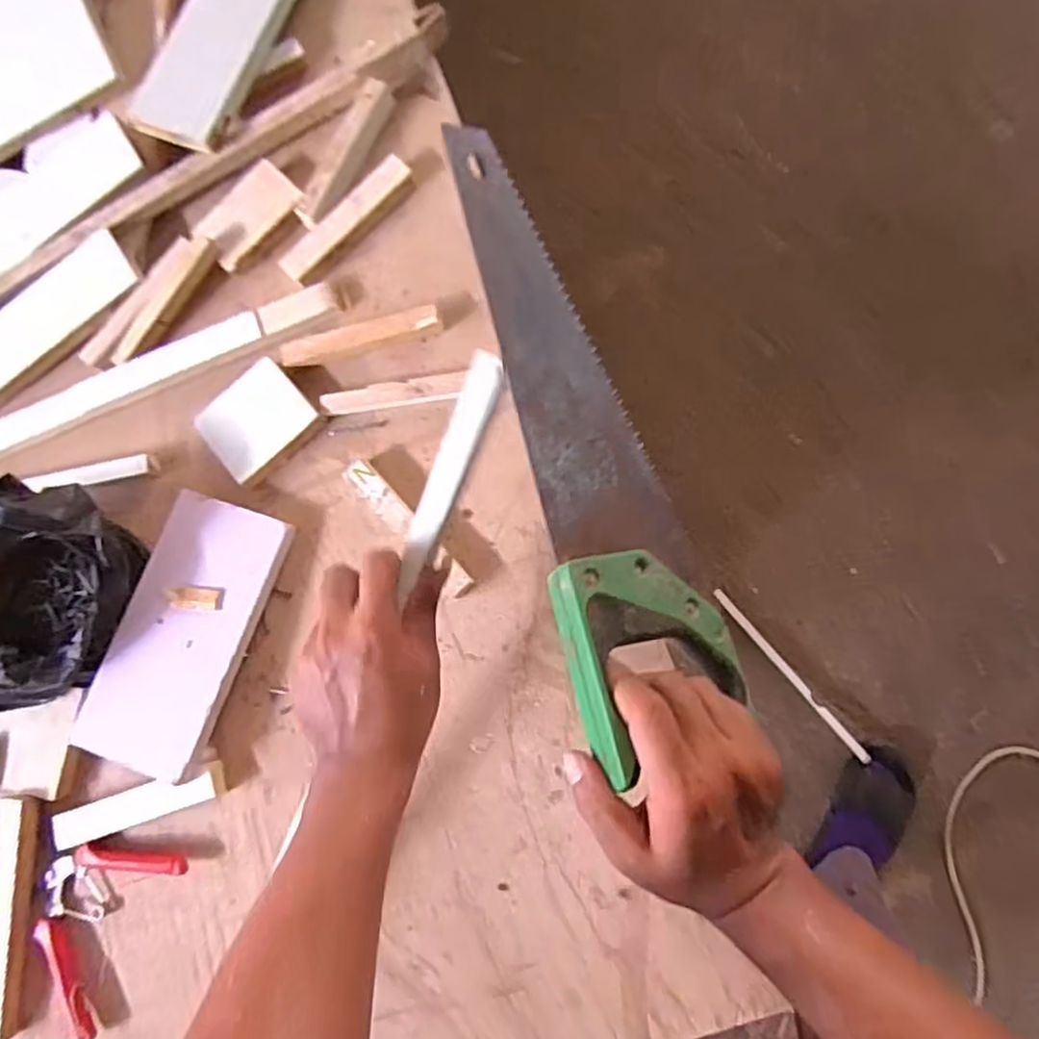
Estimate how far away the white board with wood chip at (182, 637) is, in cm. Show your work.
Edges: (236, 505), (123, 767)
True size ≈ 23.7 cm
Size in the image = sqrt((236 - 123)^2 + (767 - 505)^2) = 285 px
Focal length ≈ 680 px
Depth = focal length * true size / size in the image = 680 * 23.7 / 285 = 56.5 cm
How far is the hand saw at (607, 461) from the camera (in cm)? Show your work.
Edges: (464, 124), (628, 793)
True size ≈ 43.2 cm
Size in the image = sqrt((628 - 464)^2 + (793 - 124)^2) = 689 px
Depth = focal length * true size / size in the image = 680 * 43.2 / 689 = 42.6 cm
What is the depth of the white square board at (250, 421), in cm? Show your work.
Edges: (216, 459), (298, 387)
True size ≈ 9.4 cm
Size in the image = sqrt((298 - 216)^2 + (459 - 387)^2) = 109 px
Depth = focal length * true size / size in the image = 680 * 9.4 / 109 = 58.6 cm
